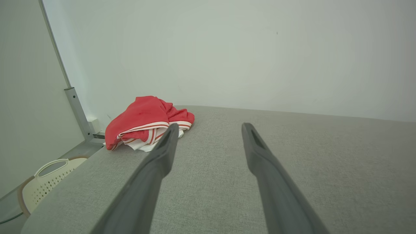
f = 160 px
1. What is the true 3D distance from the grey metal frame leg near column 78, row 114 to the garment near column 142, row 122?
77.6 centimeters
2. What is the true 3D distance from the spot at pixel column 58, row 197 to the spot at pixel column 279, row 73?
73.6 centimeters
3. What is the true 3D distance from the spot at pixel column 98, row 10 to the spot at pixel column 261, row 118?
84.7 centimeters
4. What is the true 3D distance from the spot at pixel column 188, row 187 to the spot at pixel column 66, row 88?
93.1 centimeters
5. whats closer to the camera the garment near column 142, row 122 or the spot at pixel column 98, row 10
the garment near column 142, row 122
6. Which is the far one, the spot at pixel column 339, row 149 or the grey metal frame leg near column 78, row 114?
the grey metal frame leg near column 78, row 114
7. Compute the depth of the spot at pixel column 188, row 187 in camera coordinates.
26.0 centimeters
